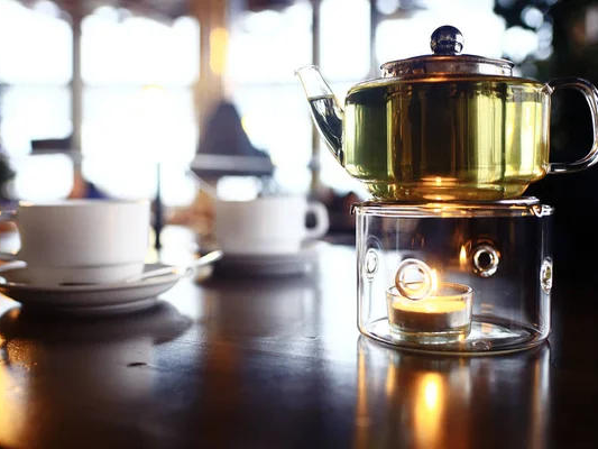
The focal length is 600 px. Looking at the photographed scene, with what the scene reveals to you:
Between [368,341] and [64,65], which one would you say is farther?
[64,65]

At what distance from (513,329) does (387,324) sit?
0.28 feet

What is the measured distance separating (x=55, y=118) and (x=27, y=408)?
20.4 ft

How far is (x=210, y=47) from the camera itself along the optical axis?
5426 millimetres

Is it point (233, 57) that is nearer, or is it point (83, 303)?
point (83, 303)

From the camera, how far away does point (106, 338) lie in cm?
40

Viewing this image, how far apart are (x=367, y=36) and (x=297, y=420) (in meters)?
5.23

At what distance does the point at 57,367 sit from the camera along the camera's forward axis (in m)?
0.33

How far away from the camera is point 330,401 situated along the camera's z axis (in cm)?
28

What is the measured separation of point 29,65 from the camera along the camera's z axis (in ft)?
18.9

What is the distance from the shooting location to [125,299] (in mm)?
467

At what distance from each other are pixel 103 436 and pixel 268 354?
13cm

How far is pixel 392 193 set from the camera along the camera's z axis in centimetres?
40

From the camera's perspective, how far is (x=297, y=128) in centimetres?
549

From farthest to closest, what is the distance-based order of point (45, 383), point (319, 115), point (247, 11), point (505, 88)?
point (247, 11)
point (319, 115)
point (505, 88)
point (45, 383)

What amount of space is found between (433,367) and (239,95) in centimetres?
552

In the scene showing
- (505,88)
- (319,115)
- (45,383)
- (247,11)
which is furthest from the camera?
(247,11)

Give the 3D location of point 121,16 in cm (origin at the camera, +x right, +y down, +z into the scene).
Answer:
(-165, -194, 564)

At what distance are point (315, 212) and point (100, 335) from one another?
0.49 metres

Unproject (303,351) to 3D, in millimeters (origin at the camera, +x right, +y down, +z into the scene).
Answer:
(3, 76, 362)

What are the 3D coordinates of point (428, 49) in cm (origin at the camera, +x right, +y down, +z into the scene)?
(9, -13, 44)

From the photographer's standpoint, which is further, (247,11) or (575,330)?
(247,11)

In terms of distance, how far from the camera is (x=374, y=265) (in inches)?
16.7
